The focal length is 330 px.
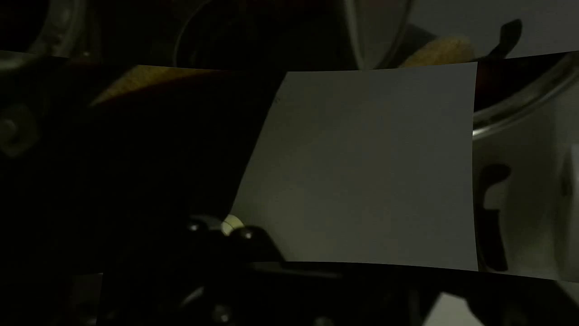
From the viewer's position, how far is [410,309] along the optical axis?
0.083 m
